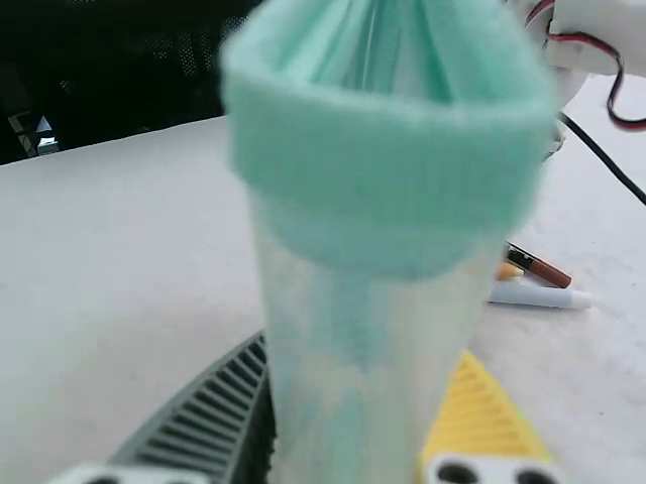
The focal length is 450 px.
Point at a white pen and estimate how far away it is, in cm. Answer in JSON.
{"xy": [506, 292], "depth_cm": 27.9}
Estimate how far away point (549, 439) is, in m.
0.223
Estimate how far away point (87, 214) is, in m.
0.359
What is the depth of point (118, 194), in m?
0.376
